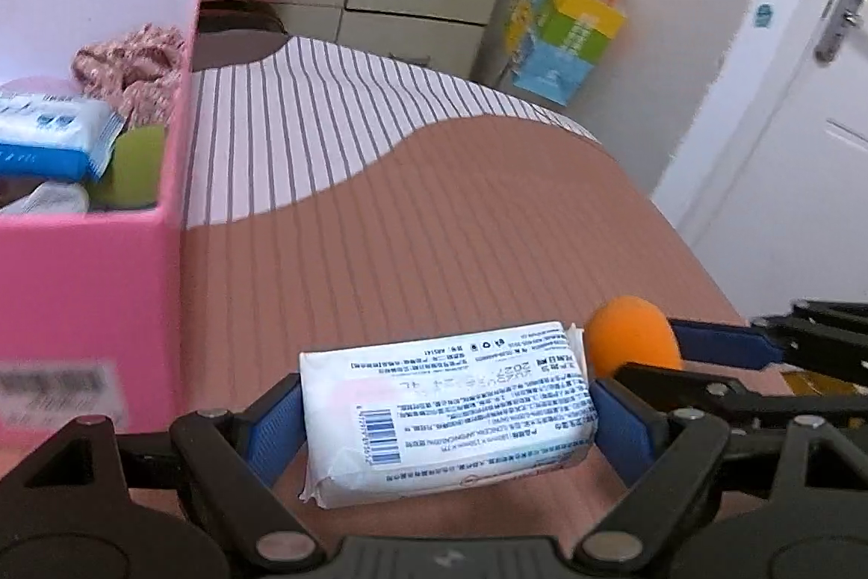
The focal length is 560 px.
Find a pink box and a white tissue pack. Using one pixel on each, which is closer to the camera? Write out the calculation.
Pink box: at (14, 317), depth ≈ 11.4 cm
White tissue pack: at (447, 415), depth ≈ 13.7 cm
Compare the depths: 11.4 < 13.7
Answer: pink box
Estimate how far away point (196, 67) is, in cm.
40.9
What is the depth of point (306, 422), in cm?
13.4
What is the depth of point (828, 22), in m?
0.616
